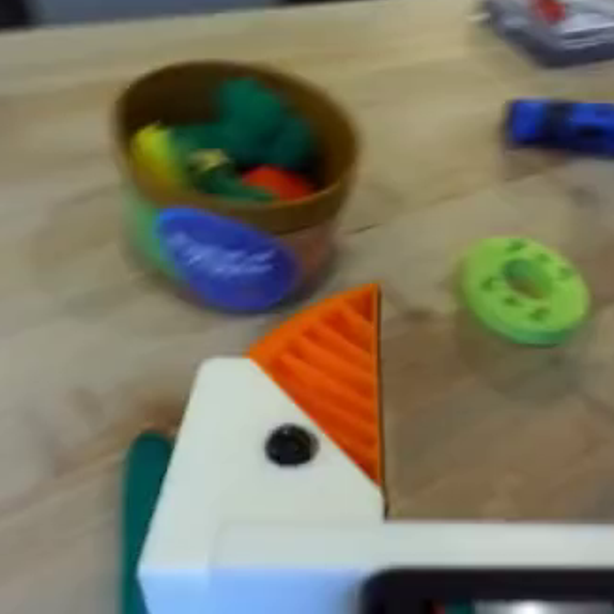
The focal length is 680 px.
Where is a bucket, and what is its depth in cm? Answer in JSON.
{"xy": [241, 250], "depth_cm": 36.3}
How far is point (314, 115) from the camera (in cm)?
43.2
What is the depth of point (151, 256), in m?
0.39
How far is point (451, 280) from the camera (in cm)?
47.9
